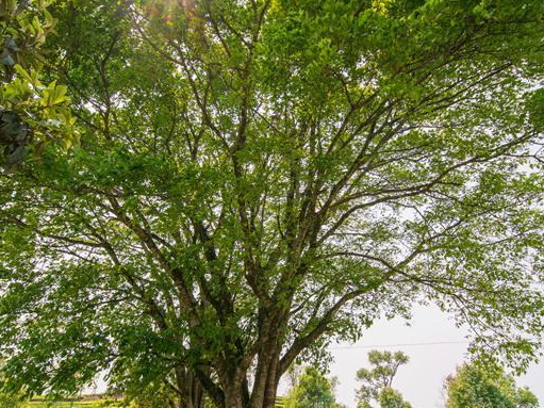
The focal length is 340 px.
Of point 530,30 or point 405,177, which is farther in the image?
point 405,177

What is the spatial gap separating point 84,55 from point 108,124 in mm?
1655

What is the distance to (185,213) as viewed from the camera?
20.6 ft

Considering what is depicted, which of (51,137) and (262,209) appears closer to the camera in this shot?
(51,137)

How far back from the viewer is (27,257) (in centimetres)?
803

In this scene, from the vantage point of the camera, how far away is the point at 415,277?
8.90 meters

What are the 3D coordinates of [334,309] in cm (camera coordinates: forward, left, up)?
(932, -170, -288)

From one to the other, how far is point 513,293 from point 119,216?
30.1ft

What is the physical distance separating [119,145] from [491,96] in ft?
24.3

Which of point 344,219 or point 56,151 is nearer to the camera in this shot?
point 56,151

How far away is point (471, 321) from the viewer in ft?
28.4

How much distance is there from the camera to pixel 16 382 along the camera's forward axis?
5.89 m

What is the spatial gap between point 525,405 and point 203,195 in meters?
49.2

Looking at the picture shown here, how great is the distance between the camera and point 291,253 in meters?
7.68

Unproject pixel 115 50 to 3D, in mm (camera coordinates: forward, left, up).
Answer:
(6748, 3048, 2971)

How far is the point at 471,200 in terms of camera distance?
27.4 feet

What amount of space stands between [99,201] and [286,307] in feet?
15.2

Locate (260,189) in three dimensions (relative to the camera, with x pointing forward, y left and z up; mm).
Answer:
(7253, 253, 304)

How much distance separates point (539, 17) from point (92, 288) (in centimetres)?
924

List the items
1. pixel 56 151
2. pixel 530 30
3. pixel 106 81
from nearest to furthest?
pixel 530 30, pixel 56 151, pixel 106 81

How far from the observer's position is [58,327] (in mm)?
7224

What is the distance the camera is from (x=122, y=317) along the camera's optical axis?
8801 millimetres

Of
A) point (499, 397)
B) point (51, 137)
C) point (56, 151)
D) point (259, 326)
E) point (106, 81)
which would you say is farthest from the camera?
point (499, 397)
